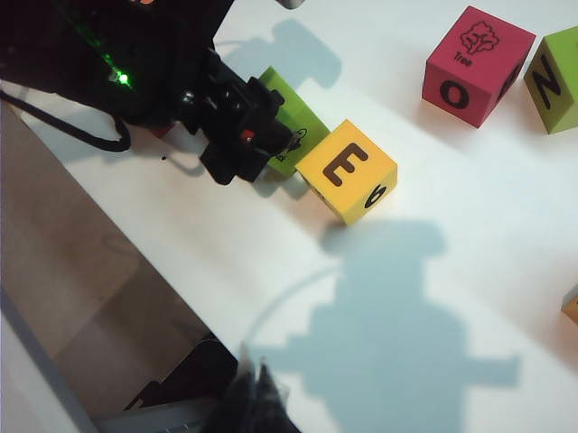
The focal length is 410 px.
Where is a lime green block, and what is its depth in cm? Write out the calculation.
Pixel: (551, 78)
Edges: (551, 34), (551, 133)
Apparent size = 133 - 34 = 99 px
Physical size ≈ 6.7 cm
Distance = focal length · physical size / apparent size = 410 · 6.7 / 99 = 27.7 cm
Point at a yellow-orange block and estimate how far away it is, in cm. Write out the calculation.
Pixel: (349, 171)
Edges: (321, 141), (377, 200)
Apparent size = √((377 - 321)² + (200 - 141)²) = 81 px
Physical size ≈ 5.9 cm
Distance = focal length · physical size / apparent size = 410 · 5.9 / 81 = 29.9 cm
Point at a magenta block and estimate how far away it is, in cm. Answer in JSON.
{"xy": [476, 62], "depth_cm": 27.5}
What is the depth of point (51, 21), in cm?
16.4
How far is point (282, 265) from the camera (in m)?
0.324
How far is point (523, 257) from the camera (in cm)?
28.6
